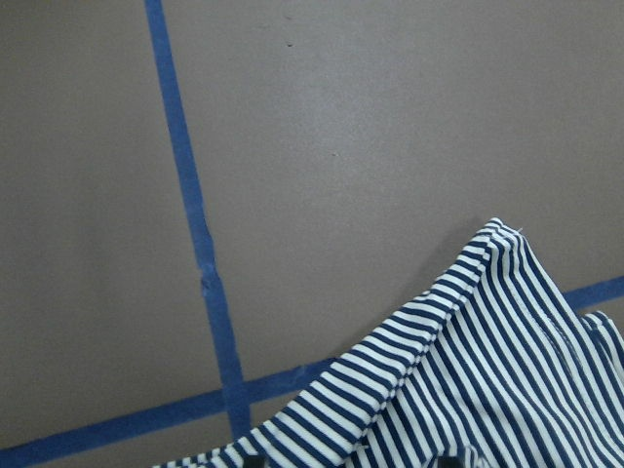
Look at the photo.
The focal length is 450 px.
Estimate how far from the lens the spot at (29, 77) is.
254 millimetres
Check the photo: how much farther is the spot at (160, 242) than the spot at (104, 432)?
31 millimetres
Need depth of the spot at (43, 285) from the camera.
214 millimetres
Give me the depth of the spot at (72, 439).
192 millimetres
